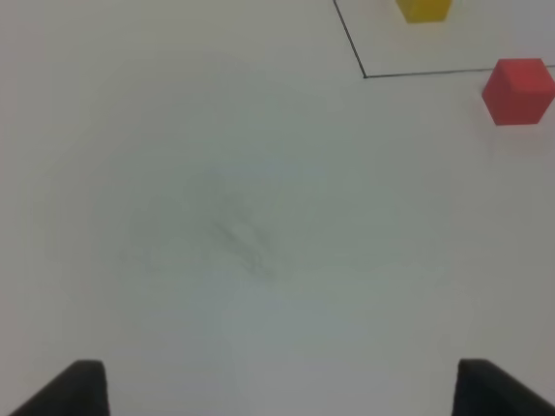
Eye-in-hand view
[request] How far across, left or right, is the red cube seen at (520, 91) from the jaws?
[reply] Right 182 mm
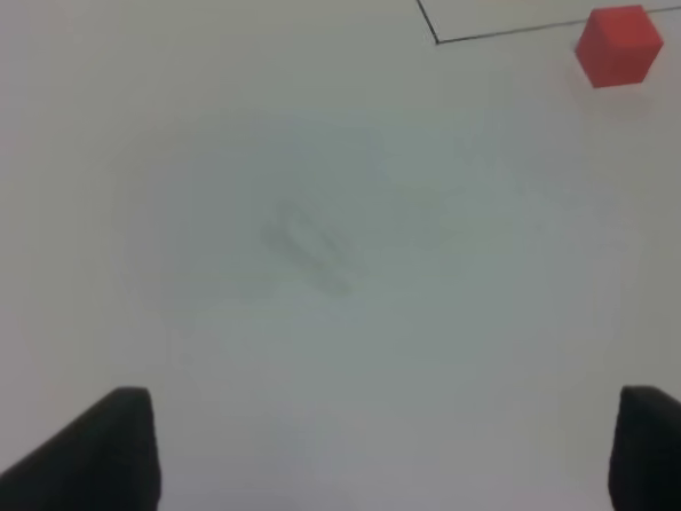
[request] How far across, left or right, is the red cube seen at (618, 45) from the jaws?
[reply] Right 152 mm
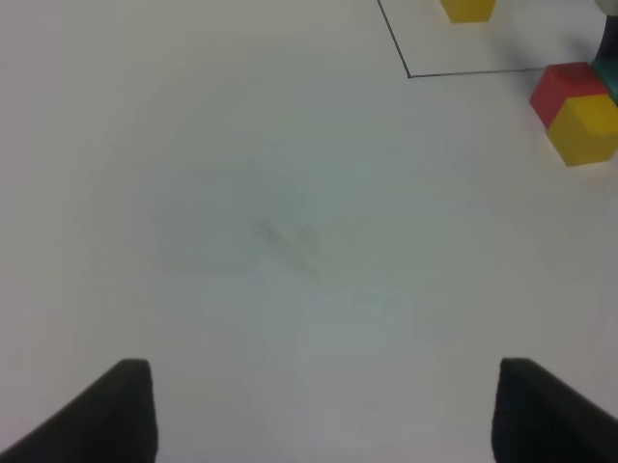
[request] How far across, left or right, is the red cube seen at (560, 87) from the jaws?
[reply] Right 180 mm
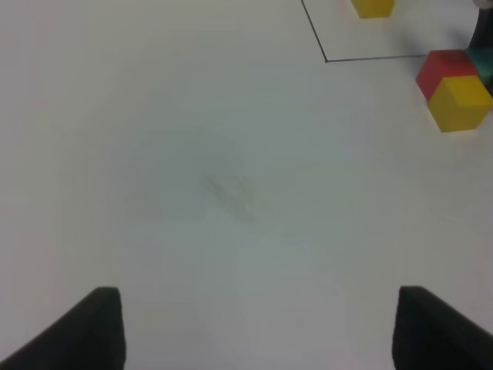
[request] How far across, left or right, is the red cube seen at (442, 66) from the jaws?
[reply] Right 177 mm
